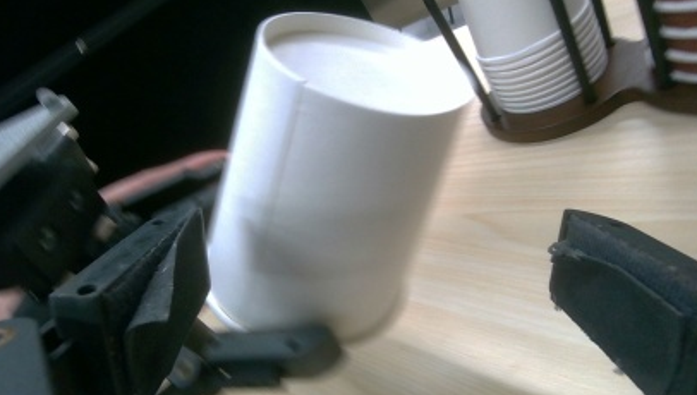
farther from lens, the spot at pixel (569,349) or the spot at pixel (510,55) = the spot at pixel (510,55)
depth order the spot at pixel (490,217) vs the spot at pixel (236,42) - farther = the spot at pixel (236,42)
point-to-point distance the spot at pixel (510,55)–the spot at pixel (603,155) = 83 mm
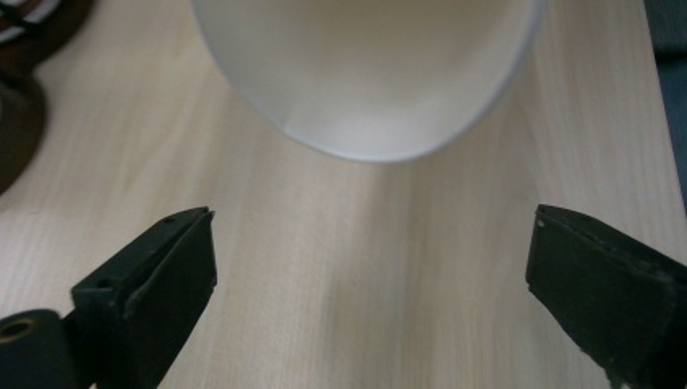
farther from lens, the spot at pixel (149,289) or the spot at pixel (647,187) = the spot at pixel (647,187)
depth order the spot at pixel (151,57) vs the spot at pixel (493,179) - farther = the spot at pixel (151,57)
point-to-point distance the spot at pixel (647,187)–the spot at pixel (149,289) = 186 mm
